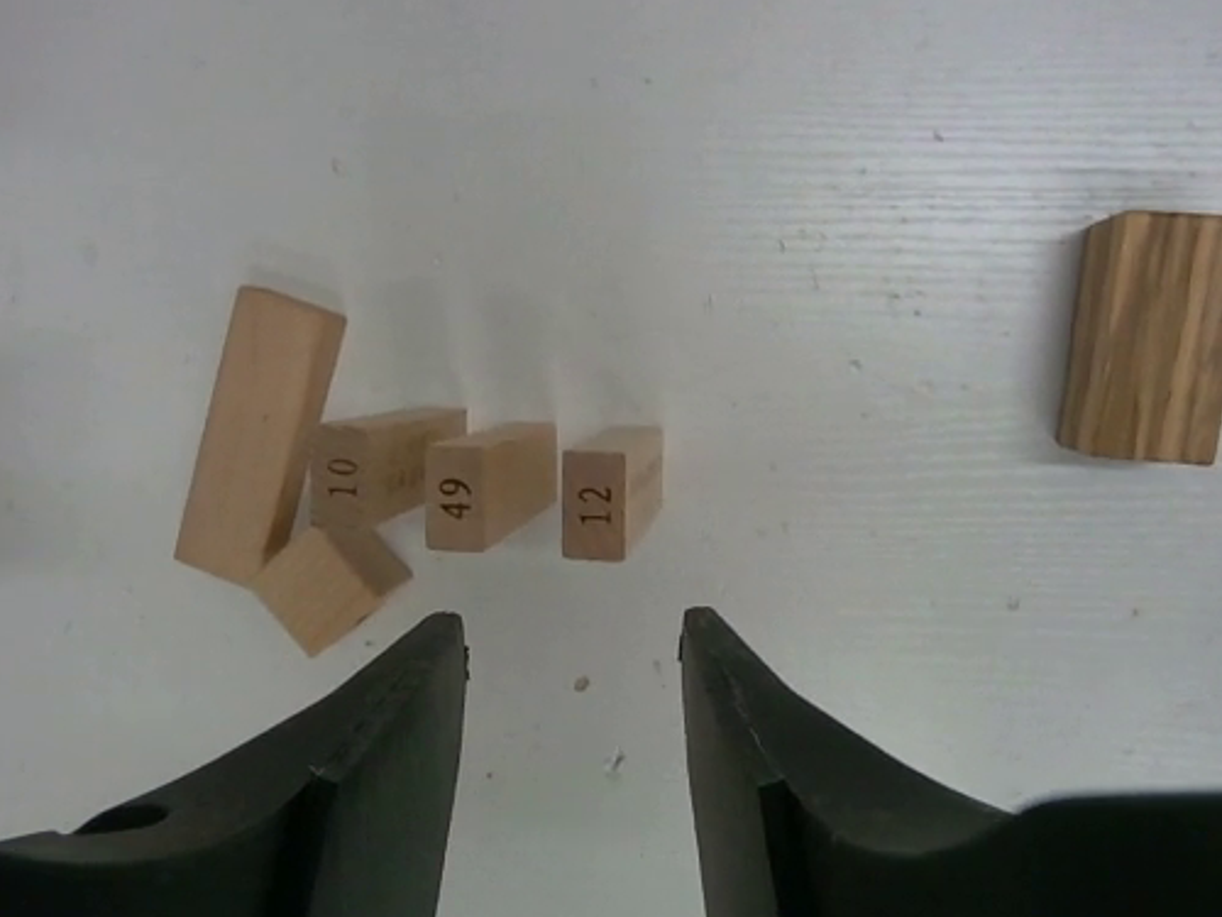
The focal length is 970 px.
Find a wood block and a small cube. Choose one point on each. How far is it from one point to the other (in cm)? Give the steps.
Wood block: pixel (1164, 279), depth: about 22.9 cm
Small cube: pixel (326, 583), depth: about 28.0 cm
Gap across the image: about 22.8 cm
Depth gap = 28.0 - 22.9 = 5.1 cm
Distance = sqrt(gap across the image^2 + depth gap^2) = sqrt(22.8^2 + 5.1^2) = 23.4 cm
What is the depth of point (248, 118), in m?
0.29
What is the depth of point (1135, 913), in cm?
3.1
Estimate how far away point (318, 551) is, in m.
0.28
